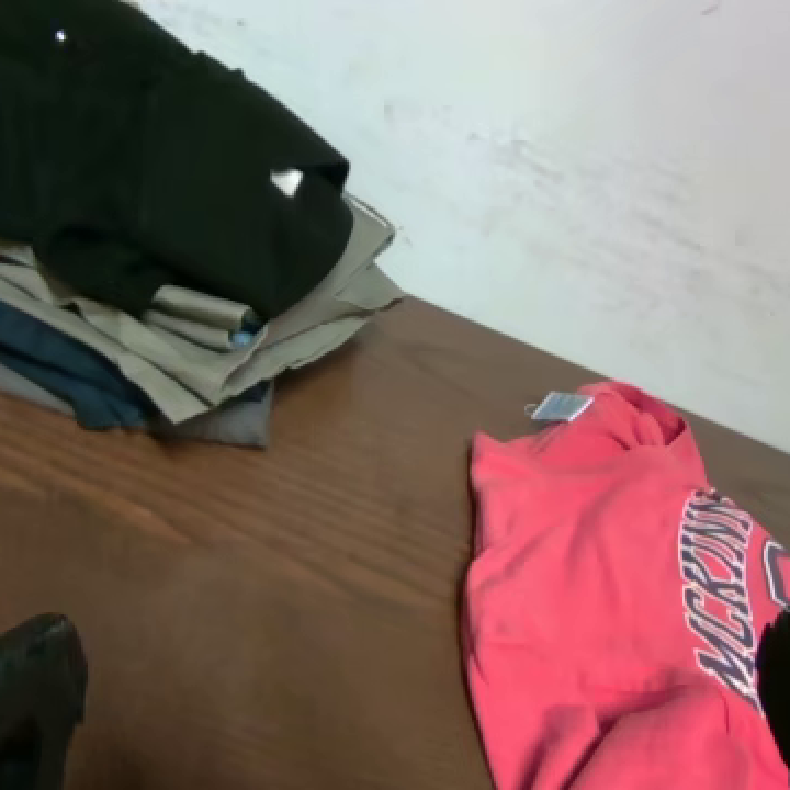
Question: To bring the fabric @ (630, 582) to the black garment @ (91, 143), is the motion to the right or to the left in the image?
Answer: left

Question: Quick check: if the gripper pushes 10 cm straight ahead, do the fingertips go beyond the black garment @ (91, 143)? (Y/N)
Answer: N

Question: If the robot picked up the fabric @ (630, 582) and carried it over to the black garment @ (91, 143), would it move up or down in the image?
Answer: up

